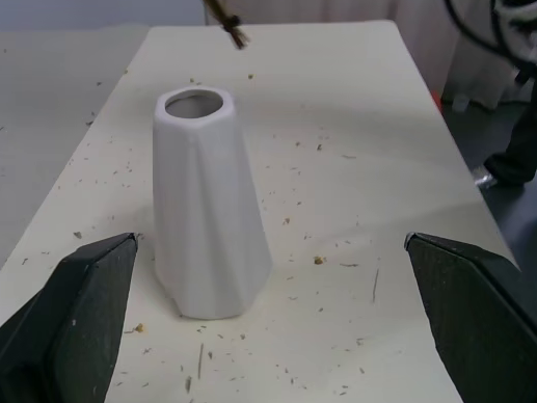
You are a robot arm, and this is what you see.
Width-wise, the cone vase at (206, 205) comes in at 5.9 cm.
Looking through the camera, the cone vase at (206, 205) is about 21.8 cm away.
